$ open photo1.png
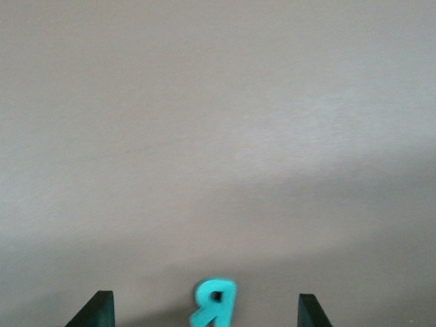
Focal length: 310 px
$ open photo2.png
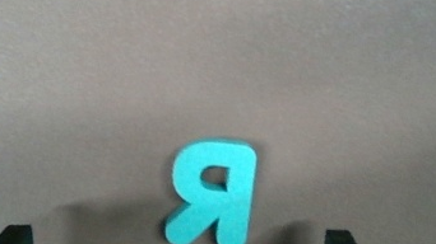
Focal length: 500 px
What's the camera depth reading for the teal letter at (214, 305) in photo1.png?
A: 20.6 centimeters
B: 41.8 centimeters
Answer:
A
